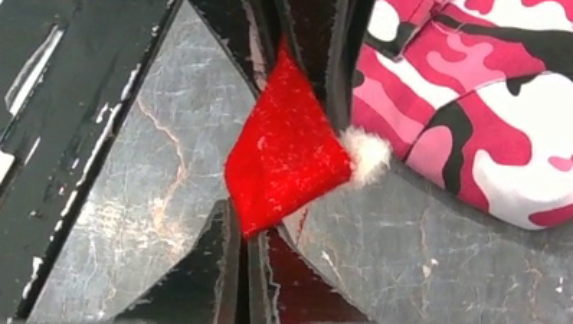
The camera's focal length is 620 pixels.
Going by depth from the camera, is the spot at (42, 30) the nearer one relative to the spot at (310, 45)?
(A) No
(B) Yes
A
Going by depth from the camera, is the spot at (497, 267) the nearer one relative to the spot at (258, 196)?
(A) Yes
(B) No
B
Going by depth from the camera, is the spot at (254, 46) the nearer one relative to the spot at (17, 290)?
(A) No
(B) Yes
B
